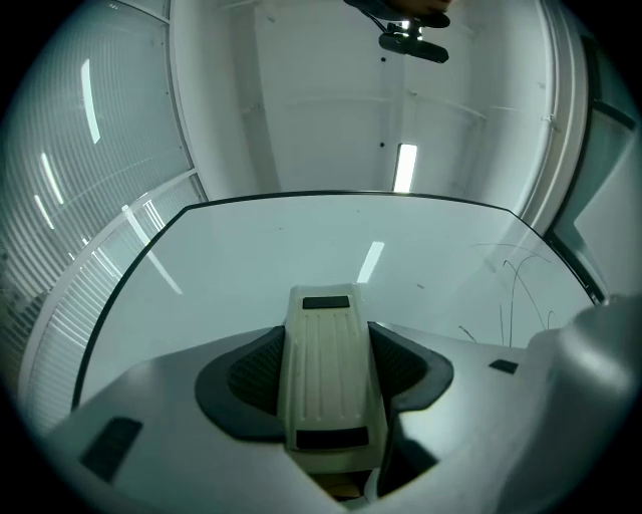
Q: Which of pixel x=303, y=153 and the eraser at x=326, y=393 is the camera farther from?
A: pixel x=303, y=153
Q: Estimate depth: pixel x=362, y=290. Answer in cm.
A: 13.9 centimeters
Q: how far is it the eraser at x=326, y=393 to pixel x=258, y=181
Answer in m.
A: 2.146 meters
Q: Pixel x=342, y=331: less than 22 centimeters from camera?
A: yes
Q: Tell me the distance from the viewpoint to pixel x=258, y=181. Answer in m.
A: 1.757 meters
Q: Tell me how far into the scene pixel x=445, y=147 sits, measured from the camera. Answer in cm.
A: 149.1 centimeters
